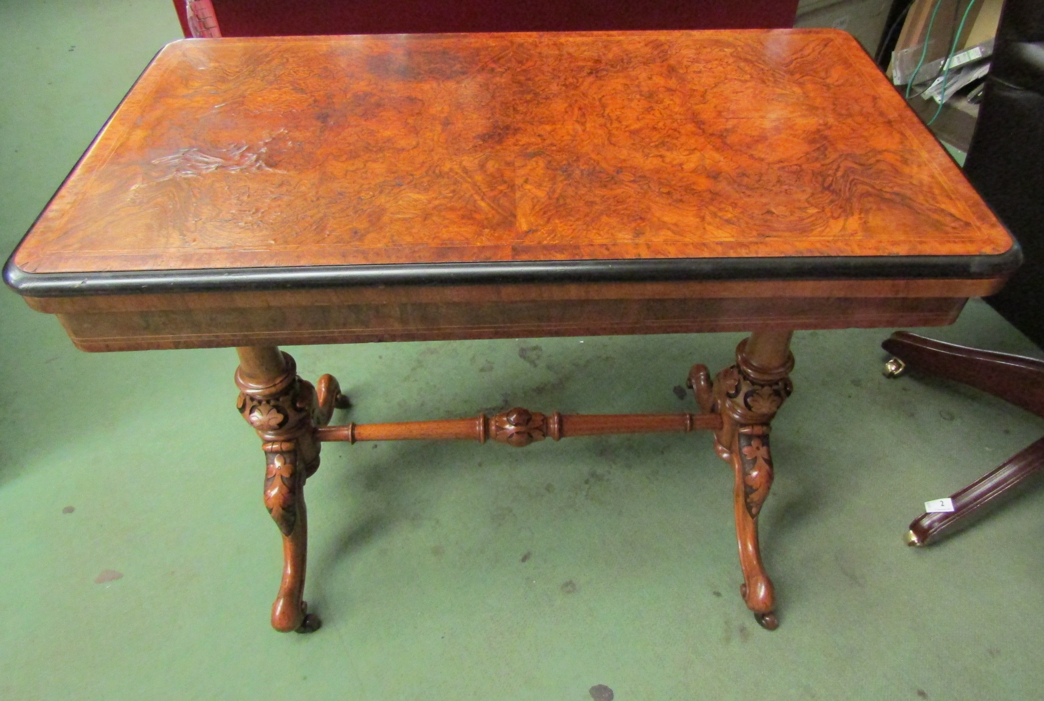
Prompt: Distance of the carved scrolled leg foot at (750, 446) from the lens?
(A) 1.09 m
(B) 0.52 m
Response: (A)

Prompt: What's the distance from my viewpoint to the table apron at (495, 322)?
(A) 0.80 m
(B) 1.59 m
Response: (A)

Prompt: Is the spot at pixel (251, 268) farther from the camera than the spot at pixel (335, 480), or is it the other way around?
(A) the spot at pixel (335, 480)
(B) the spot at pixel (251, 268)
Response: (A)

Prompt: Kindly provide the distance between the carved scrolled leg foot at (750, 446) and the table apron at (495, 322).
(A) 0.31 m
(B) 0.45 m
(C) 0.22 m
Response: (B)

Prompt: What distance is the spot at pixel (554, 468) from the camera at?
(A) 0.28 m
(B) 1.26 m
(C) 0.13 m
(D) 0.60 m
Response: (B)

Prompt: What is the distance between the camera and the spot at pixel (479, 519)?
(A) 1.20 m
(B) 2.12 m
(C) 0.67 m
(D) 0.38 m
Response: (A)

